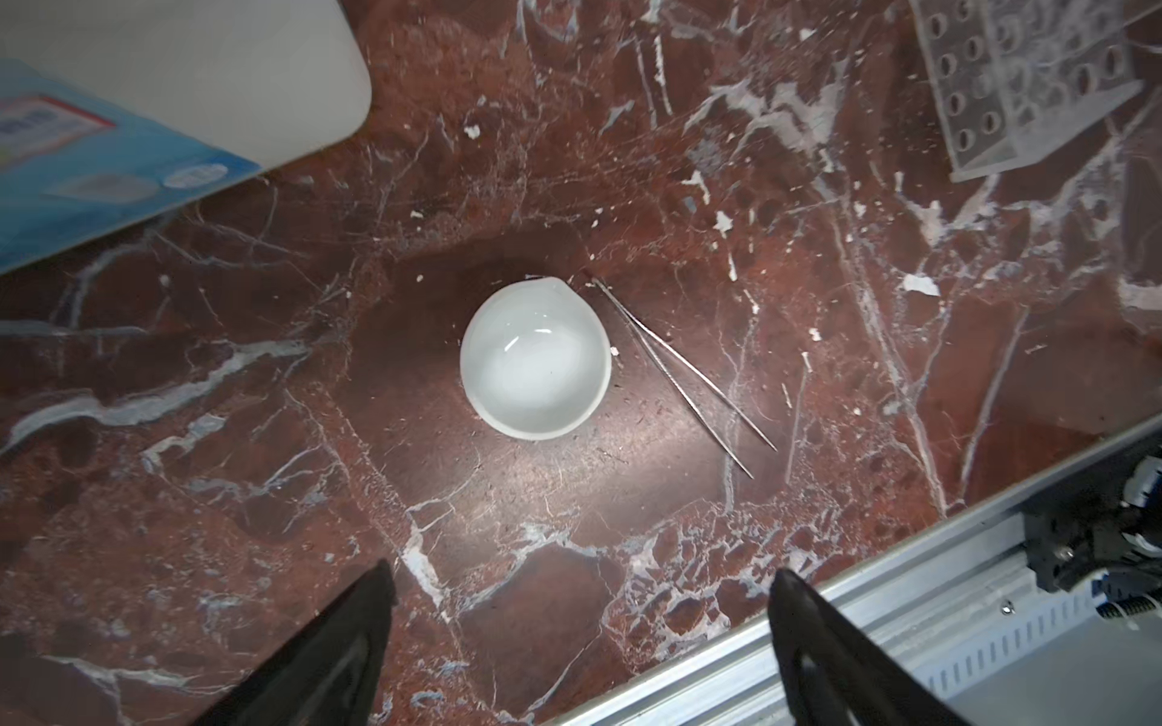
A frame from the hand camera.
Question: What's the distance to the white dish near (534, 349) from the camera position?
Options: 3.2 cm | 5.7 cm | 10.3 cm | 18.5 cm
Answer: 18.5 cm

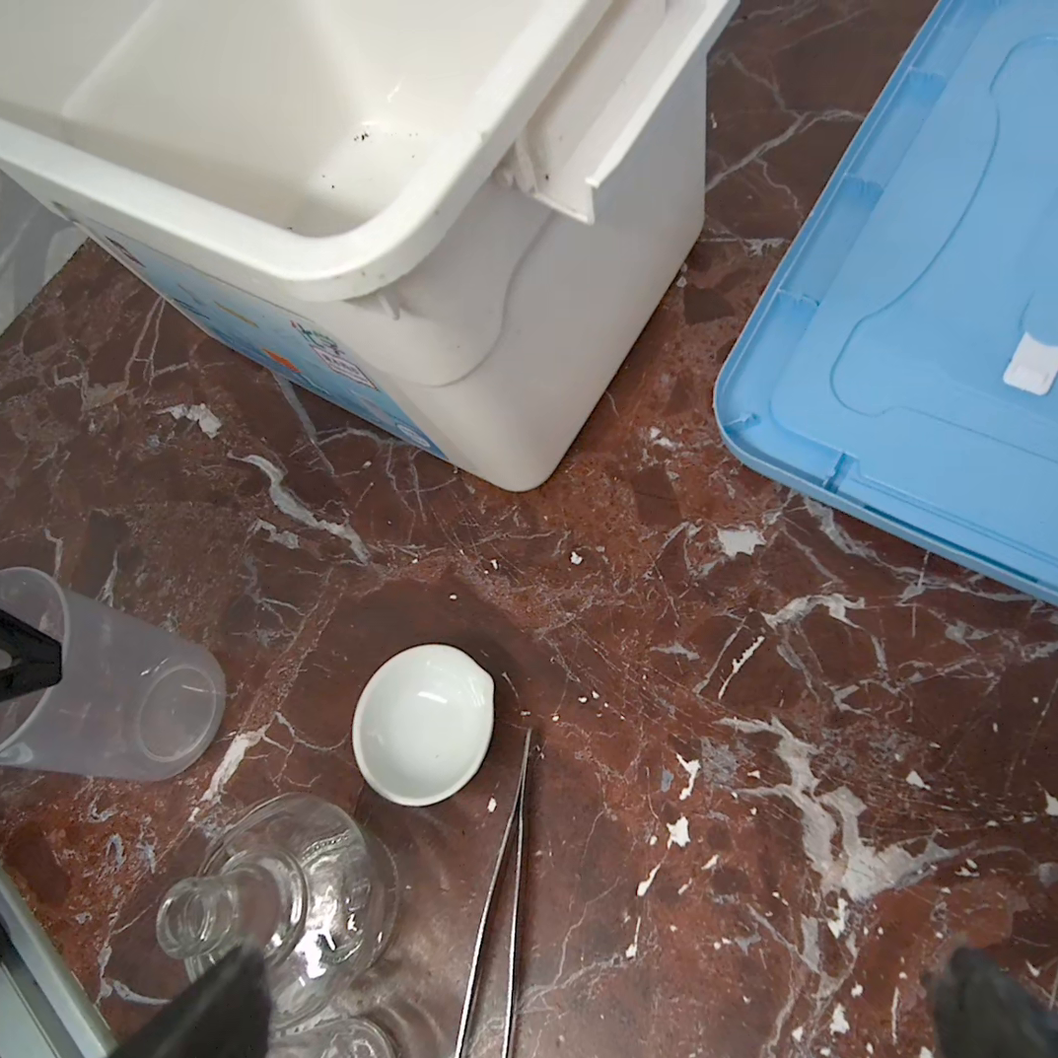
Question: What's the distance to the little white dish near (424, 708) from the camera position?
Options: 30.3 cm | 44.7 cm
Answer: 30.3 cm

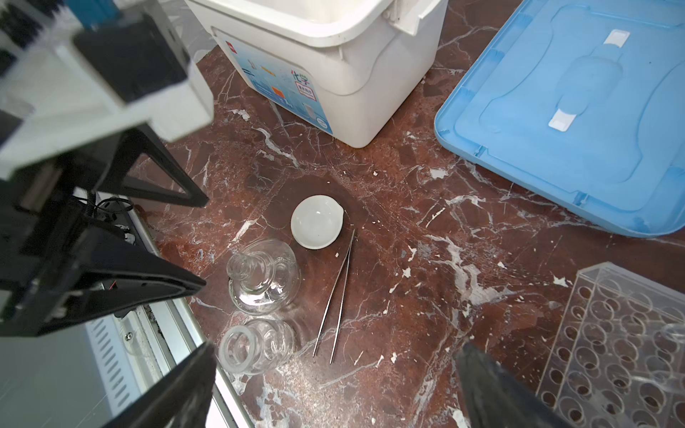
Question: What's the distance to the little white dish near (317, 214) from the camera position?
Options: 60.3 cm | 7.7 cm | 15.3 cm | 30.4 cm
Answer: 30.4 cm

